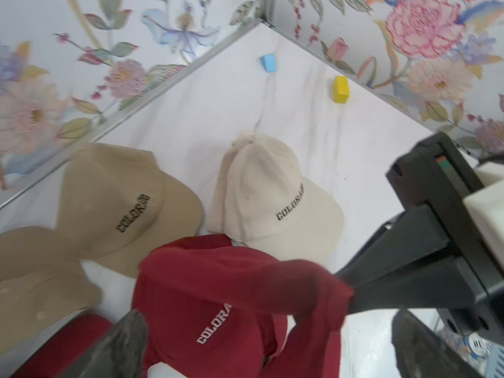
Operator: Q: in the gripper frame, how should the end effector translate to align with the COLORADO red cap @ (64, 347)? Use inches.
Robot: left: 11.0 inches / down: 10.5 inches
Operator: Sideways distance, fingertips to the lettered tan cap @ (17, 284)? Use inches.
Robot: left: 12.7 inches
